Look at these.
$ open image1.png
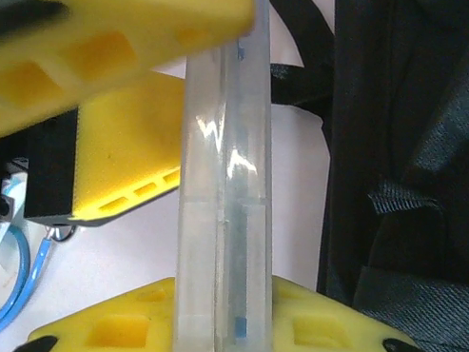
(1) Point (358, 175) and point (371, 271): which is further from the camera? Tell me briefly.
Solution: I'd go with point (358, 175).
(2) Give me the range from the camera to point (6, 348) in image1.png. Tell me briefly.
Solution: Close to 37 cm.
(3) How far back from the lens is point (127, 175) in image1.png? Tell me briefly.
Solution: I'd say 12 cm.
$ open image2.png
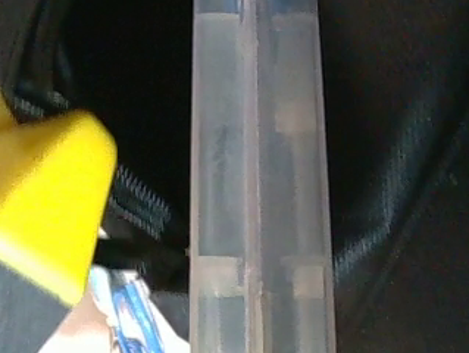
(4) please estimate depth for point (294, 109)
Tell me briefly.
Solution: Maybe 8 cm.
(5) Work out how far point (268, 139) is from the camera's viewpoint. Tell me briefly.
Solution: The depth is 8 cm.
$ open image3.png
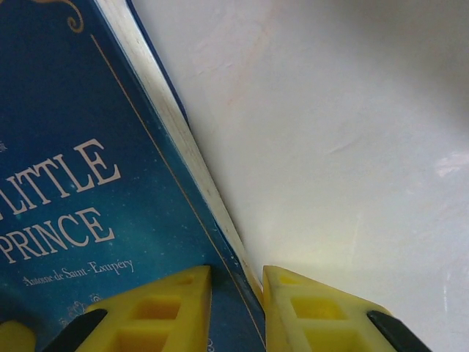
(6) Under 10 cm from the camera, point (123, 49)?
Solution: Yes.
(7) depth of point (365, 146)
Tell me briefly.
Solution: Its depth is about 7 cm.
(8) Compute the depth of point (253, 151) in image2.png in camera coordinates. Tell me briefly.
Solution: Looks like 8 cm.
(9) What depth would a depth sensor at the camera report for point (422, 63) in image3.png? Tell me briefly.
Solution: Depth: 6 cm.
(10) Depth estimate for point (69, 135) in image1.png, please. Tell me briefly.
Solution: Around 12 cm.
